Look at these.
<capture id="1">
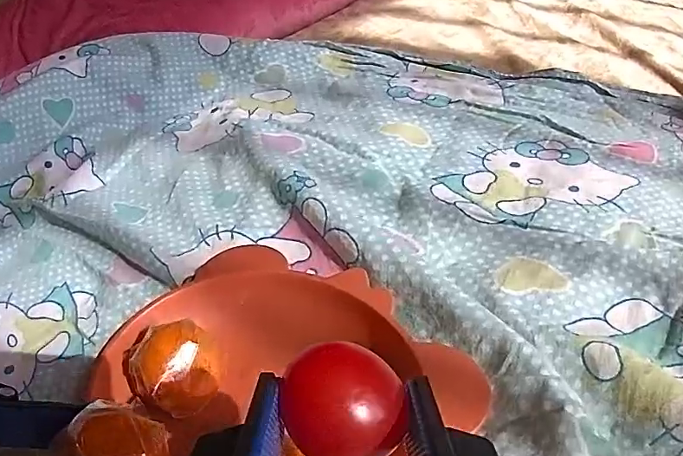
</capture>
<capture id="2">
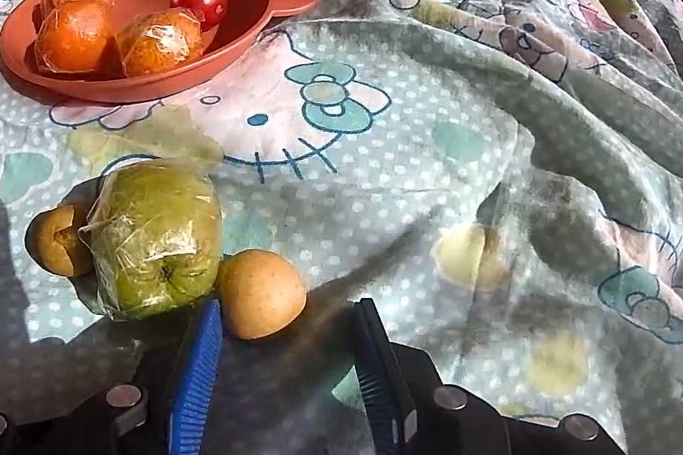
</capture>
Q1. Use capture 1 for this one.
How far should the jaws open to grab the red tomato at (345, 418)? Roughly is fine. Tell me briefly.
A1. Around 0.03 meters, I'd say.

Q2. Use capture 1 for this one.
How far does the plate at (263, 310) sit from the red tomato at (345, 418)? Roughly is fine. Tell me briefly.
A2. Roughly 0.15 meters.

